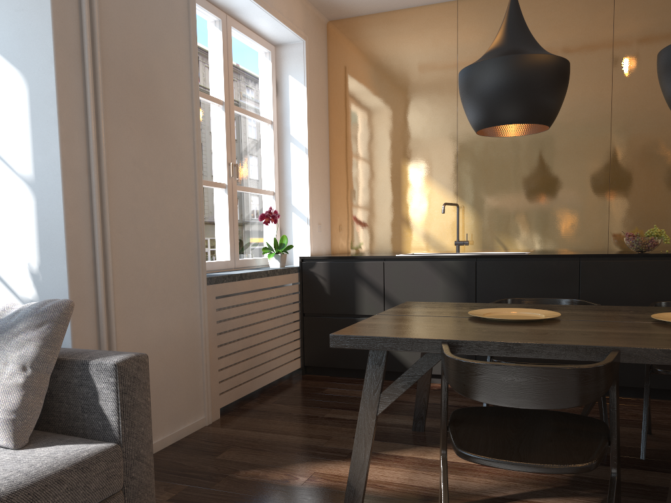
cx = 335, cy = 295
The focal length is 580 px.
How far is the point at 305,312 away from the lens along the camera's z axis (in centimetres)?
428

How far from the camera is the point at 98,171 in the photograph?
7.93 ft

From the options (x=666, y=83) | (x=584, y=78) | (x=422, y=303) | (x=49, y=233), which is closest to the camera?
(x=666, y=83)

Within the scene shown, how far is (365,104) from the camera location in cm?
469

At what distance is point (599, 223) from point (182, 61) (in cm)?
301

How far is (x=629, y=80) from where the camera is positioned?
13.2 ft

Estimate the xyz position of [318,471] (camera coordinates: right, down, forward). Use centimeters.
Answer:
(-7, 77, 252)

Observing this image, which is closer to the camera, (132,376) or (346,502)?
(132,376)

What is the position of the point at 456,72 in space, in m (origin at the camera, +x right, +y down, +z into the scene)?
(0.92, -1.70, 4.42)

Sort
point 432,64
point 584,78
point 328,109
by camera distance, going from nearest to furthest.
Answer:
point 584,78 → point 432,64 → point 328,109

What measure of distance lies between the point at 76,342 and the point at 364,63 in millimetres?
3365

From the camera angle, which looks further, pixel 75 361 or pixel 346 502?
pixel 346 502

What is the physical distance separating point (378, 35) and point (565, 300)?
8.99ft

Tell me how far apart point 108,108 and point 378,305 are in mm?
2225

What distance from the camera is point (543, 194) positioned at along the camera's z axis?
4278mm

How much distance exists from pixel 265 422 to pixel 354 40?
125 inches

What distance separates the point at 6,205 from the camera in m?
2.36

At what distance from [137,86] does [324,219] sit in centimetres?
231

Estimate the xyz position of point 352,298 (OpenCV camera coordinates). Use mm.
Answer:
(119, 28, 4139)

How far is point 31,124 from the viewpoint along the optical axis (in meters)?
2.27

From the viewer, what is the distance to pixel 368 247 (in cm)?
480

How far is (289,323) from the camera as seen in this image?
14.0 ft

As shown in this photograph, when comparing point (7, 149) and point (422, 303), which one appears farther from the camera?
point (422, 303)
